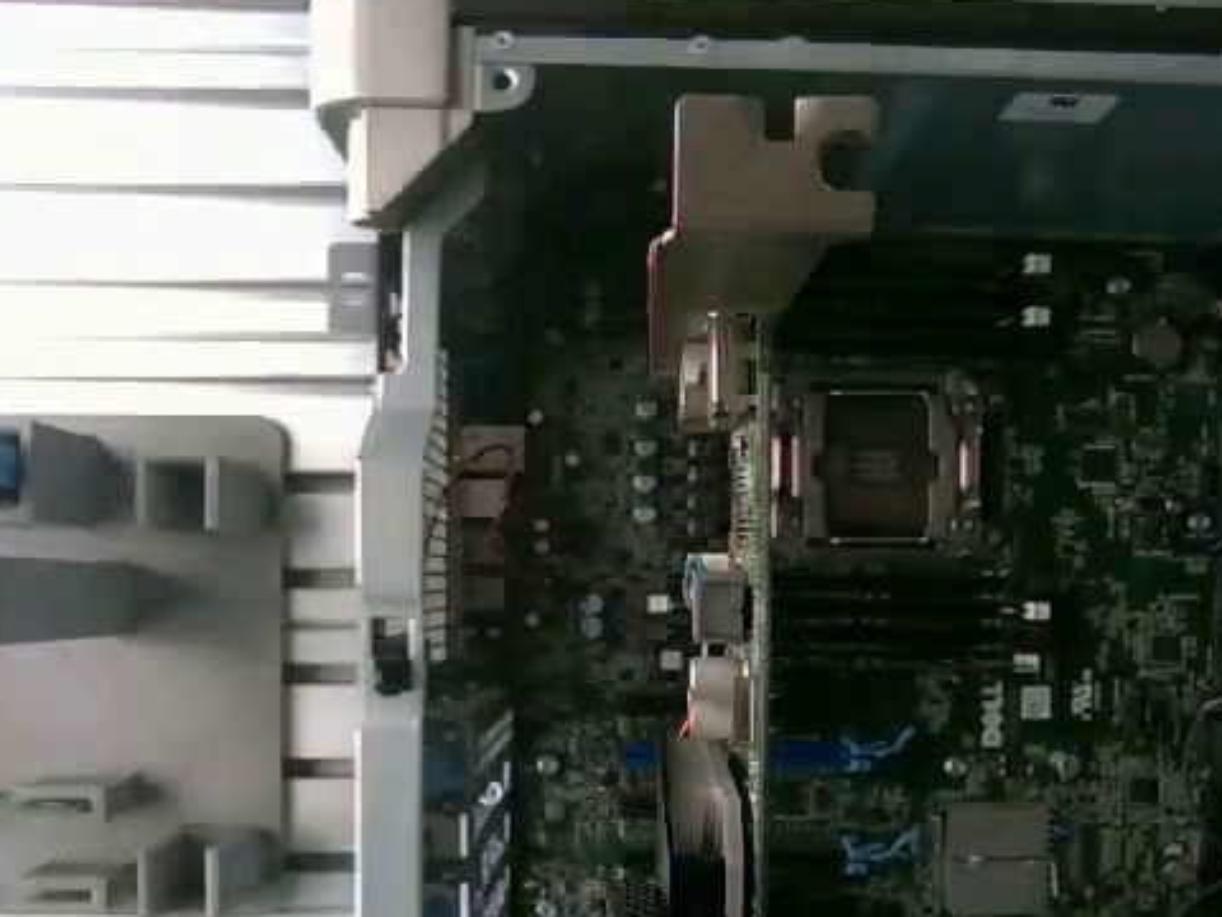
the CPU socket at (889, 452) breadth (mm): 71
